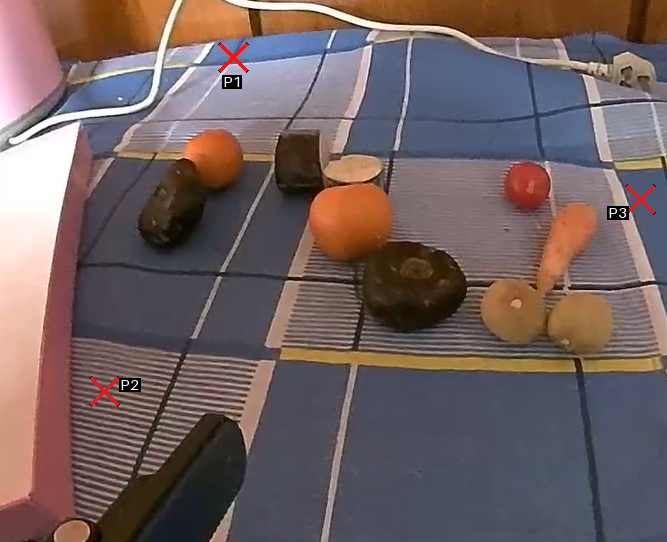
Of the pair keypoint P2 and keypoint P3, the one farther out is keypoint P3.
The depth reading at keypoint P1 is 0.489m.
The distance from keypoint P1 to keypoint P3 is 0.381m.
